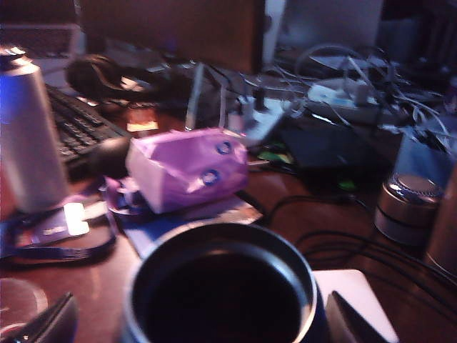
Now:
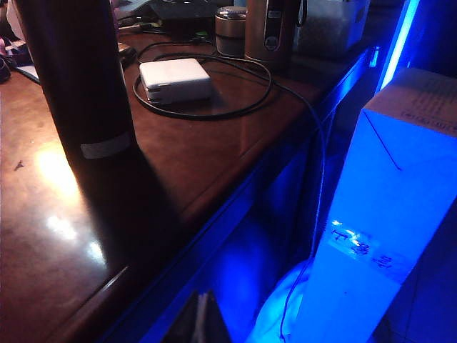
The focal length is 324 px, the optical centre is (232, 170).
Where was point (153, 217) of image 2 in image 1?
out of view
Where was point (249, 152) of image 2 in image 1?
out of view
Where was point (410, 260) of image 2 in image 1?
out of view
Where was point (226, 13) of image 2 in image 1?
[399, 190]
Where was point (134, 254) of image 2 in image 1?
out of view
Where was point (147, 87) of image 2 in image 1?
out of view
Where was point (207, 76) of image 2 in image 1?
[392, 337]
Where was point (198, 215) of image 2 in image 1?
out of view
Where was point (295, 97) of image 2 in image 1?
out of view
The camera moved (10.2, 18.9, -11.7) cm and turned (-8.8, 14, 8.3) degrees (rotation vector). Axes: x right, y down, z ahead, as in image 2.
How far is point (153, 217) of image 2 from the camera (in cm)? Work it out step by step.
In image 1: out of view, so can't triangulate
Depth ~ 25.3 cm
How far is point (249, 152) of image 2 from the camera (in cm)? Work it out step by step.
In image 1: out of view, so can't triangulate
Depth ~ 32.5 cm
